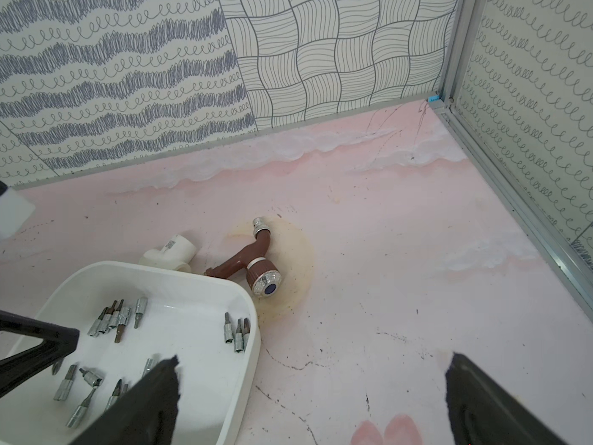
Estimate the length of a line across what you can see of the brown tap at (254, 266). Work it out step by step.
Actual span ~ 7.1 cm
Edge pixels: (238, 251), (277, 288)
Span in the image = sqrt((277 - 238)**2 + (288 - 251)**2) = 54 px
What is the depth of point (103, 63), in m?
0.446
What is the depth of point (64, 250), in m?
0.440
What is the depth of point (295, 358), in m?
0.310
